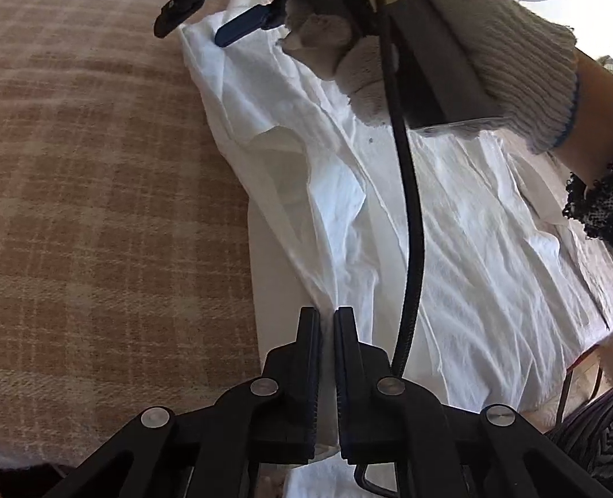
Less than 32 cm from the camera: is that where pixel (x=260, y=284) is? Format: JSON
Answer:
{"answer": true}
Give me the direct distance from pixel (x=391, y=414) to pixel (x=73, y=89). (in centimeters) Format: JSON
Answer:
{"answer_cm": 24.0}
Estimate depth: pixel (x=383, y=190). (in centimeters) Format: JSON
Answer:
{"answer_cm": 23.0}
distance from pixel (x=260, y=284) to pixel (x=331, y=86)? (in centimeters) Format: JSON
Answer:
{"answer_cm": 20.7}
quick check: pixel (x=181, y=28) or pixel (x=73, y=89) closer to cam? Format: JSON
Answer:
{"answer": "pixel (x=73, y=89)"}
